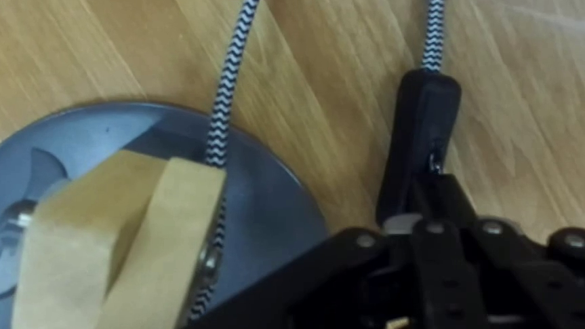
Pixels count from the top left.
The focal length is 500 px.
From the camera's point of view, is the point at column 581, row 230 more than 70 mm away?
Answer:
Yes.
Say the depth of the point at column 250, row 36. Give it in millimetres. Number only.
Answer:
171
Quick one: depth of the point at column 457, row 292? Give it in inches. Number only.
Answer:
3.6
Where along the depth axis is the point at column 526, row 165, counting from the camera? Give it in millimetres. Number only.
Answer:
182
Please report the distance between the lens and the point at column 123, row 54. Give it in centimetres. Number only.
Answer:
17.4
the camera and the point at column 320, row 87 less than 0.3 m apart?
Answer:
Yes.
